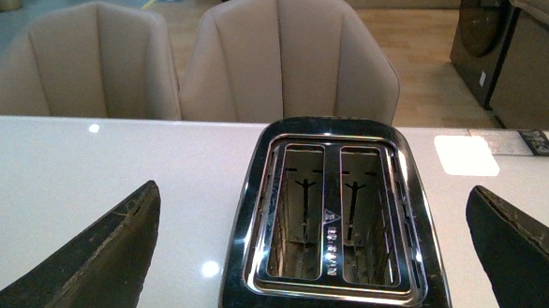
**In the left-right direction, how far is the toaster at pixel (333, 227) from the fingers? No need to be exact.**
32 mm to the right.

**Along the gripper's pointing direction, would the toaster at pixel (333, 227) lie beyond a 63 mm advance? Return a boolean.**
True

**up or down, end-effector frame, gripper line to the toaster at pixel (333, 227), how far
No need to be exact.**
150 mm down.

